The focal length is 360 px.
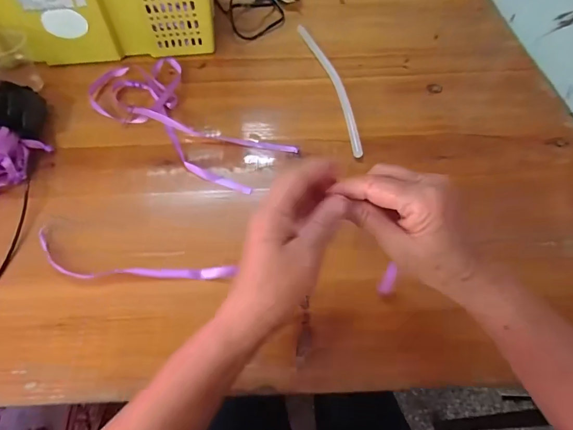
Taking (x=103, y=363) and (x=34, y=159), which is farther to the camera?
(x=34, y=159)

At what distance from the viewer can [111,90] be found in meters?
0.53

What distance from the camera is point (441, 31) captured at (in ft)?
2.11

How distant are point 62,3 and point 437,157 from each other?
0.56 meters

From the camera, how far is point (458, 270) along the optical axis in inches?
10.16

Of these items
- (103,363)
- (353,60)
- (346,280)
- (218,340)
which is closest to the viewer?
(218,340)

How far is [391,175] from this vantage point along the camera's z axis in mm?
275

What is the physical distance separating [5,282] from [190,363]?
0.27 metres

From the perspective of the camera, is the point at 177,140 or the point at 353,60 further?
the point at 353,60

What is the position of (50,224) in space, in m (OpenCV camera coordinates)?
(-0.271, 0.011, 0.409)

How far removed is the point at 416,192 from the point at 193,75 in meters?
0.44

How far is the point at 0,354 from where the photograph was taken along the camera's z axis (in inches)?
13.31

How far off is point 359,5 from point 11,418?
937 millimetres

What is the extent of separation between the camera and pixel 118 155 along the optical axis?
0.47 metres

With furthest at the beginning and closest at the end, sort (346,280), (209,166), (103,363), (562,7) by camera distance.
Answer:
(562,7), (209,166), (346,280), (103,363)

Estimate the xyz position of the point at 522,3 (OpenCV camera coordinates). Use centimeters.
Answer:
(48.4, -43.5, 76.7)

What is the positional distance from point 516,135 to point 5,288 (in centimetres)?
63.5

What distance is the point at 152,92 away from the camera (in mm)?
529

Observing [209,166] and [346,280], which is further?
[209,166]

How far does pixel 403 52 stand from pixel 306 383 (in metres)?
0.53

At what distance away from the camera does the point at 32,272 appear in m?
0.38

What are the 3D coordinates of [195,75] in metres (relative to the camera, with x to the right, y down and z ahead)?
(-0.143, -0.219, 0.566)

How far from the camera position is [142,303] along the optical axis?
36.0 cm
